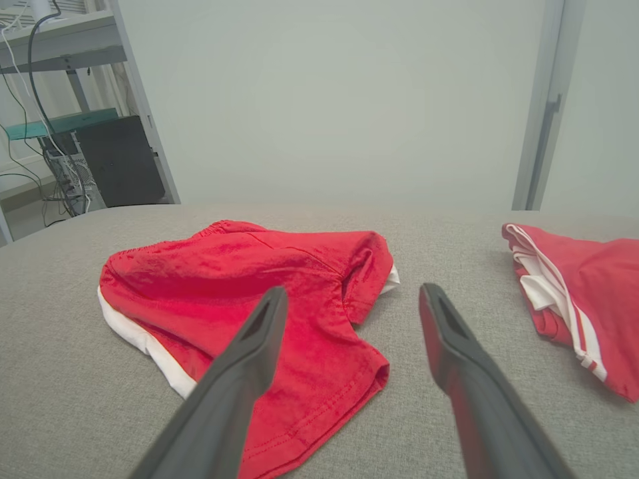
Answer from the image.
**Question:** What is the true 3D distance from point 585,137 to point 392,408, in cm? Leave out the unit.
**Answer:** 74.9

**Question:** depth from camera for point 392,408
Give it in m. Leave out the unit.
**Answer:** 0.209

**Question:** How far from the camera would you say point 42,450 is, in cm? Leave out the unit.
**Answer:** 23.4

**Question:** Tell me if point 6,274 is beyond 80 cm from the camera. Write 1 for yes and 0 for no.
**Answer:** 0

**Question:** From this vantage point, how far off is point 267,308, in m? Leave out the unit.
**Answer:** 0.096

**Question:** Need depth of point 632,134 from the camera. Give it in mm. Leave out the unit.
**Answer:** 617

